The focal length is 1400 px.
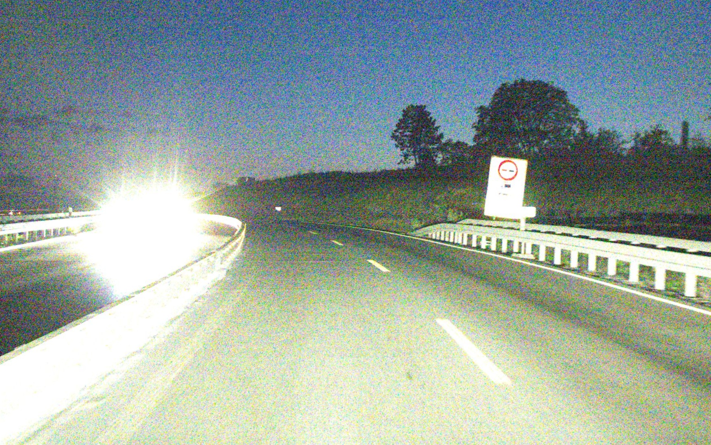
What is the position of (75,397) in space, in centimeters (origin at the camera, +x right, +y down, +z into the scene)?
(-201, 125, 1008)

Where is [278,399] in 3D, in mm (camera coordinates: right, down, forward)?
(-589, 1338, 10697)

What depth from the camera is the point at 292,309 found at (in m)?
19.4

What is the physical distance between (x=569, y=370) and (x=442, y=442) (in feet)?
13.6

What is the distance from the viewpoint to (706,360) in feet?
44.6

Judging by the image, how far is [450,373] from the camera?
41.2 ft

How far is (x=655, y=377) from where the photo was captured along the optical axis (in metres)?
12.3

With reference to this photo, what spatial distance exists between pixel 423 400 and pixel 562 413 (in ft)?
3.87

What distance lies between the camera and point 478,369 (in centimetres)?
1272

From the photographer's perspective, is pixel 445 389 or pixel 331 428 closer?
pixel 331 428

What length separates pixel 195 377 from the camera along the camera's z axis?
1214cm

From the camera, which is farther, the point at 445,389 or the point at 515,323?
the point at 515,323

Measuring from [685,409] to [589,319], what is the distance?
795cm

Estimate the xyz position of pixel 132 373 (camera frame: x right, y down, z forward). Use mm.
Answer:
(-1960, 1319, 12369)

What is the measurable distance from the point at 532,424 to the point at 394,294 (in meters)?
12.8

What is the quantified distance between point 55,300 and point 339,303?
4.23 metres

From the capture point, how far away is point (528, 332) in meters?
16.3

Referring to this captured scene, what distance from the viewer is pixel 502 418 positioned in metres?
9.82

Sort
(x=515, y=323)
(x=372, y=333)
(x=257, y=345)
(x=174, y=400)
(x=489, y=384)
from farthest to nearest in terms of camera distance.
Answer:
(x=515, y=323) > (x=372, y=333) > (x=257, y=345) > (x=489, y=384) > (x=174, y=400)

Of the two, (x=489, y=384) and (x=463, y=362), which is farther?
(x=463, y=362)

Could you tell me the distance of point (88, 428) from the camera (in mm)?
9492

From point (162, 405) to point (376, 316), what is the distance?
8098 mm

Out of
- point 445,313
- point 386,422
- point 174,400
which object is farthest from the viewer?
point 445,313
